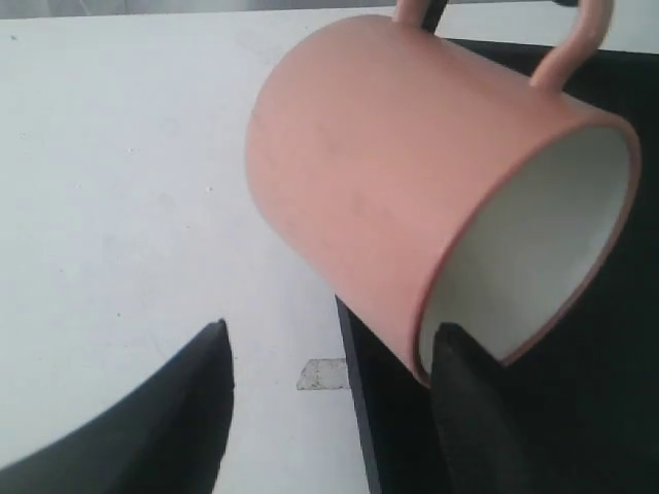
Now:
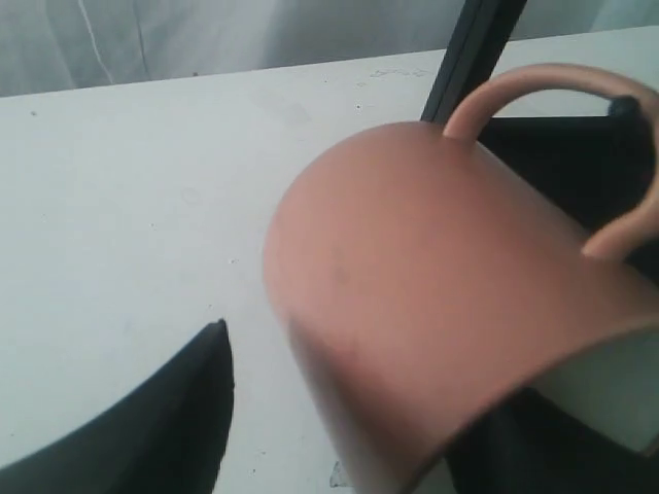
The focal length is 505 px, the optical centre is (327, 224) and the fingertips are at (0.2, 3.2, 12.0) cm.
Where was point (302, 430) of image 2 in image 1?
[278, 340]
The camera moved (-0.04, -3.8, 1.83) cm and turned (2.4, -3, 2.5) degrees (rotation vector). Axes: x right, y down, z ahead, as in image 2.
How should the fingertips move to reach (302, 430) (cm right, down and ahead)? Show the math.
In image 1: (278, 340)
Lens distortion: small
Without the rotation = (278, 340) rotated by (-2.4, 3, -2.5) degrees = (310, 364)
Parallax in y = 364 - 430 = -66 px
Pixels from centre = 364 - 224 = 140 px
Depth = (focal length · move down - pixels from centre · move ahead) / parallax = (505 · (-3.8) - 140 · 1.83) / (-66) = (-1919 - 256.2) / (-66) = -2175.2 / (-66) = 33.0 cm
Right of the camera = (x - centre x) · depth / focal length = (302 - 327) · 33.0 / 505 = -1.6 cm
Down from the camera = (y - centre y) · depth / focal length = (430 - 224) · 33.0 / 505 = 13.5 cm
Offset = (right, down, depth) - fingertips = (-1.6, 13.5, 33.0) - (0.2, 3.2, 12.0) = (-1.8, 10.3, 21.0) cm
Between the fingers? no
